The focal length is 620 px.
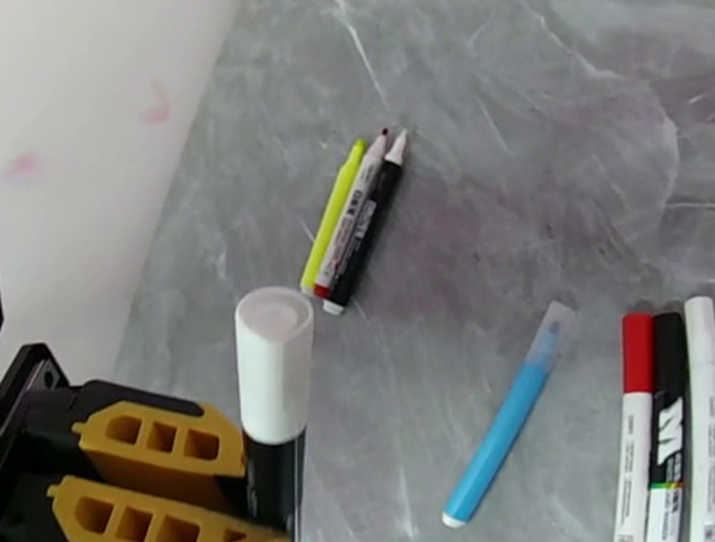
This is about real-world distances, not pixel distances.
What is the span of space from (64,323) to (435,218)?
500mm

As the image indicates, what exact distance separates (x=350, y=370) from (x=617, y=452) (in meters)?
0.20

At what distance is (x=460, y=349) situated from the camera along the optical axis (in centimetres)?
35.7

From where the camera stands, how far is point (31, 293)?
64.7 centimetres

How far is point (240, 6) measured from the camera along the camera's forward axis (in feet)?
2.33

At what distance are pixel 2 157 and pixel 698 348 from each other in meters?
0.68

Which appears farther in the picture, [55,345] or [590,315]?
[55,345]

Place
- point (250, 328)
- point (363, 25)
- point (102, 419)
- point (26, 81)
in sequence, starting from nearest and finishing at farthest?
1. point (250, 328)
2. point (102, 419)
3. point (363, 25)
4. point (26, 81)

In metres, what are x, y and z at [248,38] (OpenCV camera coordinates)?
(-0.122, -0.267, 0.660)

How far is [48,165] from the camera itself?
0.64 meters

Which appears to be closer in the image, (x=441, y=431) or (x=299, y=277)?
(x=441, y=431)

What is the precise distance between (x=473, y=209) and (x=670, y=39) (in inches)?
6.57

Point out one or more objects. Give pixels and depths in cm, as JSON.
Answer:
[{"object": "black cap", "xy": [669, 348], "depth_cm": 25.7}]

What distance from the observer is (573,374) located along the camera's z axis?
0.30 m

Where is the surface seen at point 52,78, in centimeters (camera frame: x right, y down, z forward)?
(-35.4, -22.8, 62.8)

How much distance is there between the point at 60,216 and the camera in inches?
25.98

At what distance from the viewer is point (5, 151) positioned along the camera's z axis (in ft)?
1.98

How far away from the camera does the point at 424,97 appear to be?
437 millimetres
